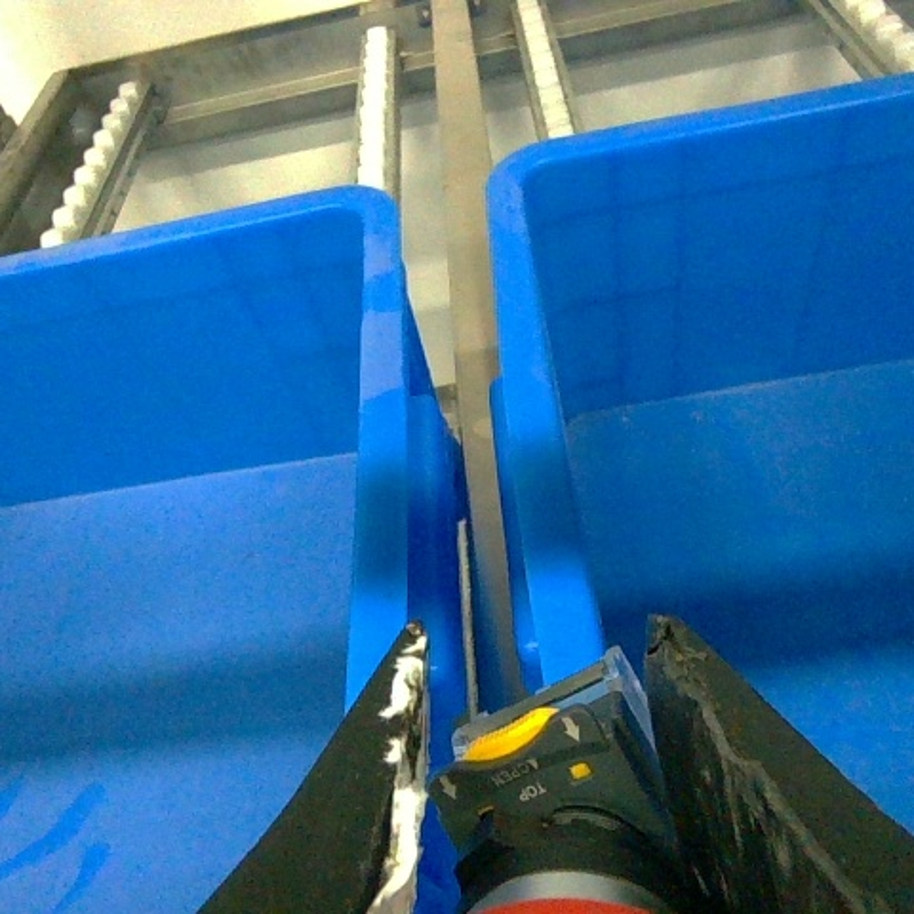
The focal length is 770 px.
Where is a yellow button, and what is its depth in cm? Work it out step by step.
Pixel: (522, 732)
Opposite edges: (464, 760), (551, 717)
Span in pixels = √((551 - 464)² + (760 - 717)²) = 97 px
Real span ≈ 1.1 cm
Depth = focal length × real span / span in pixels = 770 × 1.1 / 97 = 8.7 cm
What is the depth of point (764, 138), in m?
0.301
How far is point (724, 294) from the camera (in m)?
0.364
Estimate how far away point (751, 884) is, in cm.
7.3
